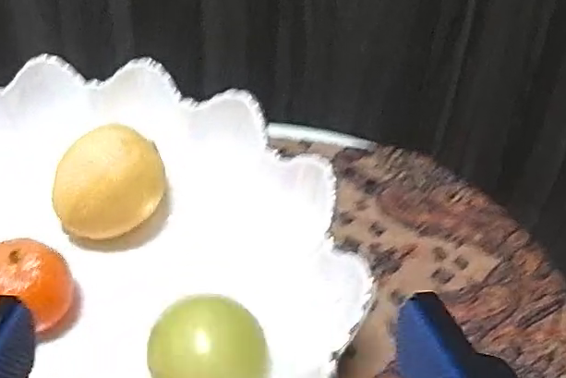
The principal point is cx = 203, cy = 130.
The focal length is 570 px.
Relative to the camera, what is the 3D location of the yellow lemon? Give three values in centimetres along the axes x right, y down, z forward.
(-5.1, 1.7, 26.9)
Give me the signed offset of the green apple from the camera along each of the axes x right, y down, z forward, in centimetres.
(-0.2, 7.7, 19.6)
